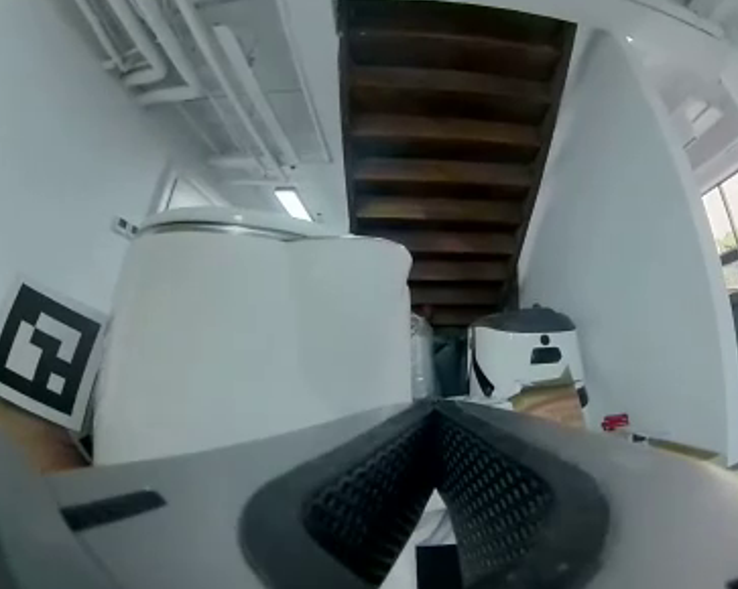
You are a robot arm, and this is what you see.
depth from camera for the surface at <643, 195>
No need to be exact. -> 91 centimeters.
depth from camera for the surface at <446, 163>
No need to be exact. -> 181 centimeters.
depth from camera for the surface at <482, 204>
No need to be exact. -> 198 centimeters.
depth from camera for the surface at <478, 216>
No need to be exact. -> 198 centimeters.
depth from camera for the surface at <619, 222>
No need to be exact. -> 109 centimeters.
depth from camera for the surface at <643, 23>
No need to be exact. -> 77 centimeters.
